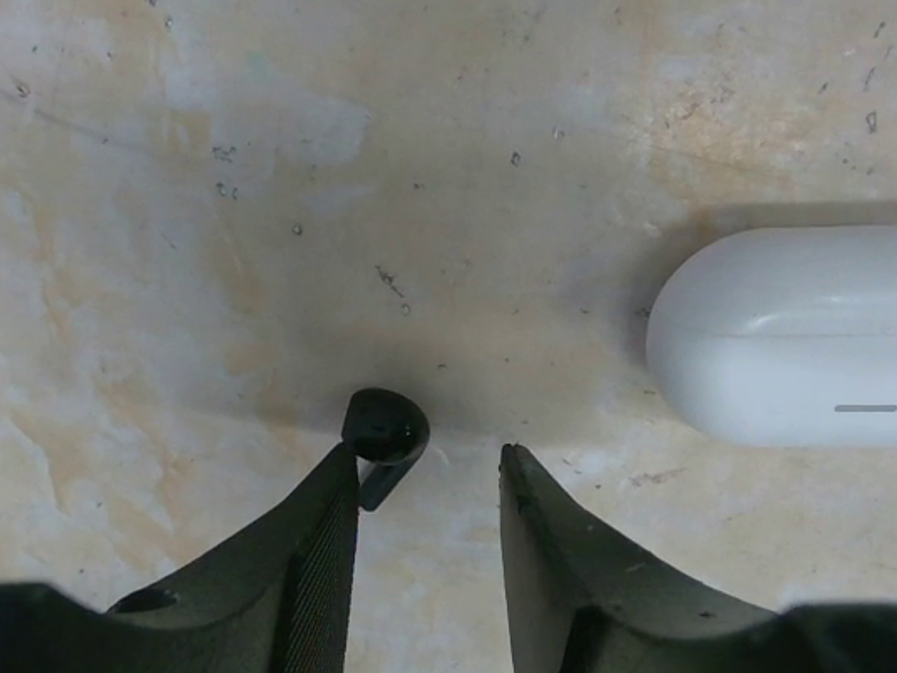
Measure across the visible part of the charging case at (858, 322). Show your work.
True span ≈ 3.7 cm
Edges: (857, 226), (861, 445)
Span in the image = √((861 - 857)² + (445 - 226)²) = 219 px
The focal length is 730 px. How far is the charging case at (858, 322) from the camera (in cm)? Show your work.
Depth = focal length × true span / span in the image = 730 × 3.7 / 219 = 12.3 cm
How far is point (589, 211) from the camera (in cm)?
13.4
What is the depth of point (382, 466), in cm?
15.5
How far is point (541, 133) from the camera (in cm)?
12.9
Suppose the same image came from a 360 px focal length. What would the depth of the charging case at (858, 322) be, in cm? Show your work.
Depth = focal length × true span / span in the image = 360 × 3.7 / 219 = 6.1 cm
